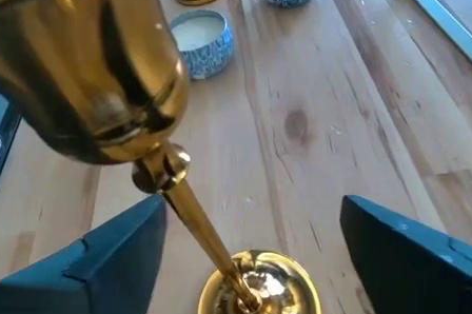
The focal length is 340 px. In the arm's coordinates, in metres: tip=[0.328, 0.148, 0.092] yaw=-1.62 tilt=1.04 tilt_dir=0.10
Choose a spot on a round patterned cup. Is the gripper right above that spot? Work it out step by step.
Round patterned cup: at (198, 27)
Where the gripper would land: (293, 289)
Error right in the image ~ -0.055 m
Error up in the image ~ 0.217 m
Image right, in the arm's axes = (cos(yaw), sin(yaw)) = (cos(-1.62), sin(-1.62)) = (-0.049, -0.999)
Image up, in the arm's axes = (-sin(yaw), cos(yaw)) = (0.999, -0.049)
Move = error right * image right + error up * image up = -0.055 * (-0.049, -0.999) + 0.217 * (0.999, -0.049) = (0.219, 0.044) m
Goal = tip + move = (0.328, 0.148) + (0.219, 0.044) = (0.547, 0.192) m
Length of the move = sqrt(0.219**2 + 0.044**2) = 0.223 m
Lined up (within 0.02 m)? 0.223 >= 0.02, so no
